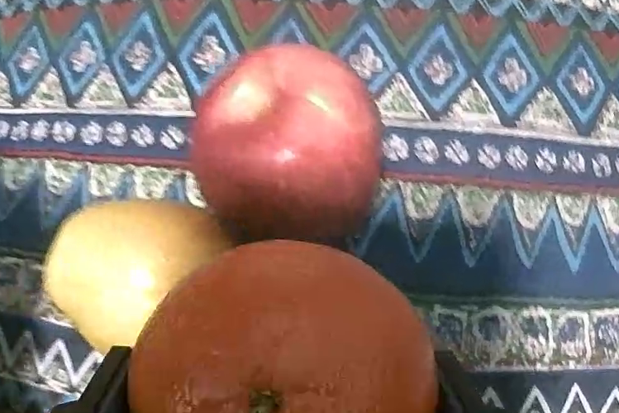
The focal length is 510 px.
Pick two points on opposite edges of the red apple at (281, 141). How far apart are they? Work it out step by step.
Actual size ≈ 6.6 cm
Endpoints: (190, 141), (380, 141)
Apparent size = 380 − 190 = 190 px
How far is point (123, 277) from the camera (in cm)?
15.5
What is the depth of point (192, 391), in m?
0.09
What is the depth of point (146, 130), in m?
0.23
